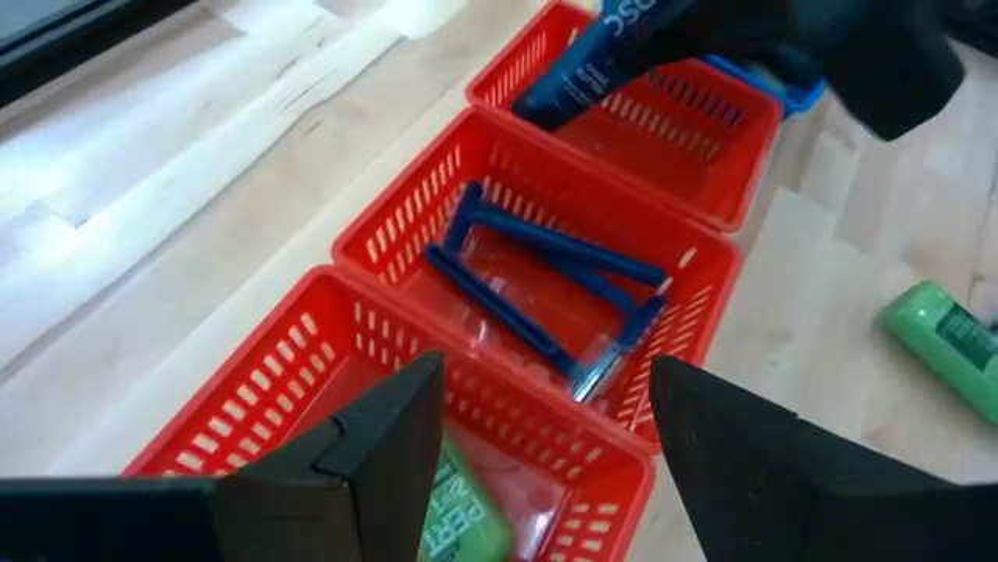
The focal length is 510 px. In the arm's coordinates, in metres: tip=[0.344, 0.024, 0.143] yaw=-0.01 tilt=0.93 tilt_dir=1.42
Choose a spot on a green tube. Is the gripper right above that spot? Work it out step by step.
Green tube: at (470, 523)
Spot straight below the gripper: (479, 479)
Error right in the image ≈ -0.003 m
Error up in the image ≈ -0.016 m
Image right, in the arm's axes = (cos(yaw), sin(yaw)) = (cos(-0.01), sin(-0.01)) = (1.000, -0.010)
Image up, in the arm's axes = (-sin(yaw), cos(yaw)) = (0.010, 1.000)
Move = error right × image right + error up × image up = -0.003 × (1.000, -0.010) + (-0.016) × (0.010, 1.000) = (-0.003, -0.016) m
New position = tip + move = (0.344, 0.024) + (-0.003, -0.016) = (0.341, 0.008) m
Length of the move = √((-0.003)² + (-0.016)²) = 0.016 m
Lined up (within 0.02 m)? 0.016 < 0.02, so yes
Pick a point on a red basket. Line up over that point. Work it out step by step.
Red basket: at (657, 147)
Spot straight below the gripper: (479, 479)
Error right in the image ≈ 0.114 m
Error up in the image ≈ 0.215 m
Image right, in the arm's axes = (cos(yaw), sin(yaw)) = (cos(-0.01), sin(-0.01)) = (1.000, -0.010)
Image up, in the arm's axes = (-sin(yaw), cos(yaw)) = (0.010, 1.000)
Move = error right × image right + error up × image up = 0.114 × (1.000, -0.010) + 0.215 × (0.010, 1.000) = (0.116, 0.214) m
New position = tip + move = (0.344, 0.024) + (0.116, 0.214) = (0.460, 0.238) m
Length of the move = √(0.116² + 0.214²) = 0.243 m
Lined up already (within 0.02 m)? 0.243 ≥ 0.02, so no
